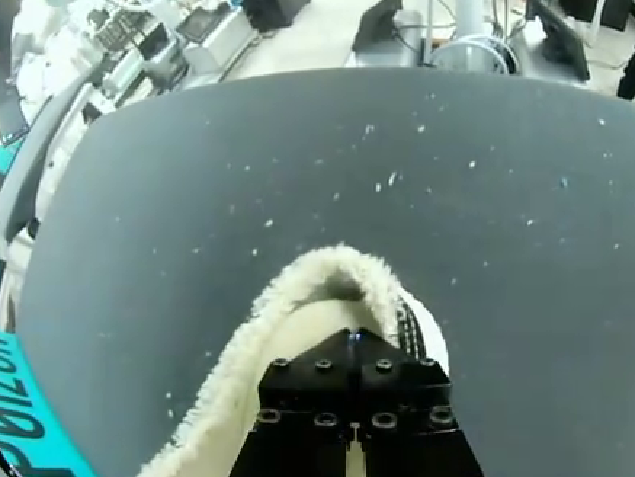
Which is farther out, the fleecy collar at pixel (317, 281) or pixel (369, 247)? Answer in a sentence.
Between the fleecy collar at pixel (317, 281) and pixel (369, 247), the object deeper in the scene is pixel (369, 247).

